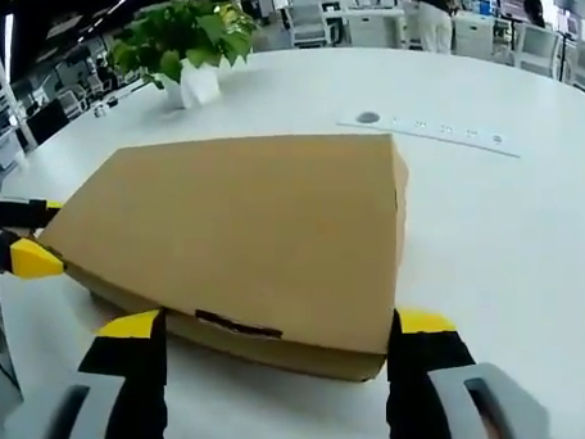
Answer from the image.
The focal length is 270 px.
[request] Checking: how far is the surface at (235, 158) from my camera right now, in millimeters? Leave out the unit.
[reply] 186
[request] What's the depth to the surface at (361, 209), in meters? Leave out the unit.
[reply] 0.133
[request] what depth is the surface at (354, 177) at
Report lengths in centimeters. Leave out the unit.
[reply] 15.1
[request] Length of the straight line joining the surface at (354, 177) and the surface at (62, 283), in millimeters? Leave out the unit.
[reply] 369
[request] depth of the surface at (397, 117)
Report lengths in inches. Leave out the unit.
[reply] 15.2
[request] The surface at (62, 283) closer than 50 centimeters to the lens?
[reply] yes
